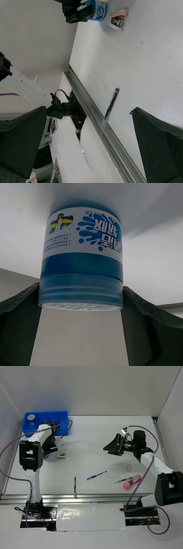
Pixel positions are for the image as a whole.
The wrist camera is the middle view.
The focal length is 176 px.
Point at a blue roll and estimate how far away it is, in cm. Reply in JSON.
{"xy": [82, 257], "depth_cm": 11.3}
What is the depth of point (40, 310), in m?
0.136
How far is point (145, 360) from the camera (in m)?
0.079
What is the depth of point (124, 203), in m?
0.131
